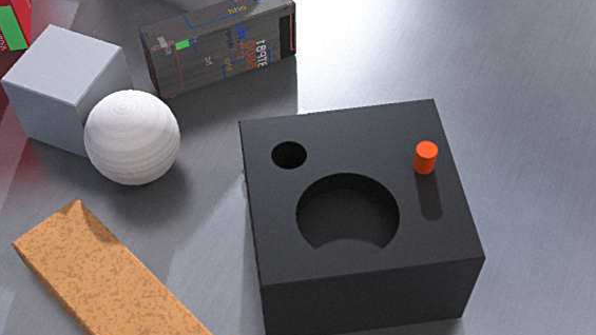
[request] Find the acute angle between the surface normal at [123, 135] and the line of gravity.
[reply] 37 degrees
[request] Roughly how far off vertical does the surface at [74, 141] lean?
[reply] 0 degrees
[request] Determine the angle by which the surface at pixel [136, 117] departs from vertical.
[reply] 68 degrees
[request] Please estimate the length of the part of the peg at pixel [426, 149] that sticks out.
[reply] 0.009 m
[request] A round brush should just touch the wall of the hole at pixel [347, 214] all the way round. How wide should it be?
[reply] 0.036 m
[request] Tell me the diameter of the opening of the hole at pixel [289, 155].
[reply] 0.013 m
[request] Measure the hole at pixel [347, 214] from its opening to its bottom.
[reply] 0.010 m
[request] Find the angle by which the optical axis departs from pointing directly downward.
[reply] 37 degrees
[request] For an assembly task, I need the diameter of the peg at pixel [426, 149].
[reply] 0.007 m
